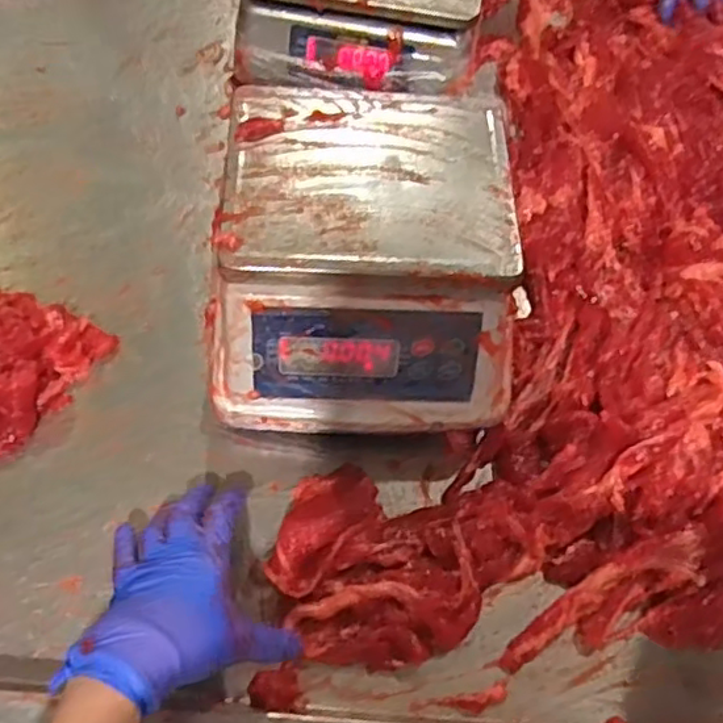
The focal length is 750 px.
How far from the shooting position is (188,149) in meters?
0.737

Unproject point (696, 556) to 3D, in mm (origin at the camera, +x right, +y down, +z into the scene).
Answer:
(247, 144, 550)

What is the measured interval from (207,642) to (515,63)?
64.5 cm

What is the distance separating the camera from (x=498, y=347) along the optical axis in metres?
0.549

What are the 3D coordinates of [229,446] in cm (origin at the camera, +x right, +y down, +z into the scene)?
(-10.5, 6.7, 59.4)

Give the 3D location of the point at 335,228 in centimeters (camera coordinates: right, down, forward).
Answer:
(-1.8, -9.2, 51.5)

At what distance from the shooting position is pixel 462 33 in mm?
699

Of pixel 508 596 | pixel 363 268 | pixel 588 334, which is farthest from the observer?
pixel 588 334

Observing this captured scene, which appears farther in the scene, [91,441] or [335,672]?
[91,441]

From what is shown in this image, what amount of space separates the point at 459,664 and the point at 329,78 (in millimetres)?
537

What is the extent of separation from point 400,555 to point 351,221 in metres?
0.242

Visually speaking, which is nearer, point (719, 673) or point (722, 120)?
point (719, 673)

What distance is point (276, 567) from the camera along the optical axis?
522 mm

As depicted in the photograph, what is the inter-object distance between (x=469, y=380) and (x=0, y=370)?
357mm

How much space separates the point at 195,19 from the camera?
0.809 meters

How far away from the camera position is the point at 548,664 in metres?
0.536

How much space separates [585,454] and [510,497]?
0.233 feet

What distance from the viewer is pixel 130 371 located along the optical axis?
622 mm

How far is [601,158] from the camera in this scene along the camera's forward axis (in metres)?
0.695

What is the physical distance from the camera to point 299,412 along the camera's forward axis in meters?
0.563

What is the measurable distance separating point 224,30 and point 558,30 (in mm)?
358

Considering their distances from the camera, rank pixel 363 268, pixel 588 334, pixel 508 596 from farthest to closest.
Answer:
pixel 588 334
pixel 508 596
pixel 363 268

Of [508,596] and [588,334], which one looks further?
[588,334]
